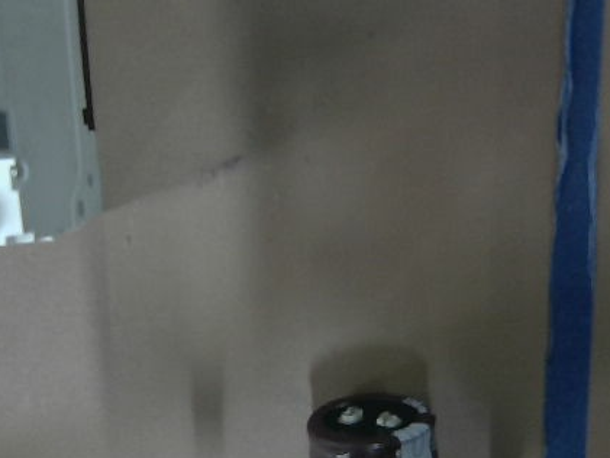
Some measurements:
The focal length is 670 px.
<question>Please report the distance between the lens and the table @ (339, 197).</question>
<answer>6.5 in</answer>
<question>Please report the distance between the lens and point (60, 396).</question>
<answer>6.9 in</answer>
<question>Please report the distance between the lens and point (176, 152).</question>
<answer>6.5 in</answer>
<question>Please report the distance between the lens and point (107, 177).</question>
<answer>6.5 in</answer>
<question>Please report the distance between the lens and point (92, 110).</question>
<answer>6.4 in</answer>
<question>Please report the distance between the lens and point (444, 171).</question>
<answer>6.4 in</answer>
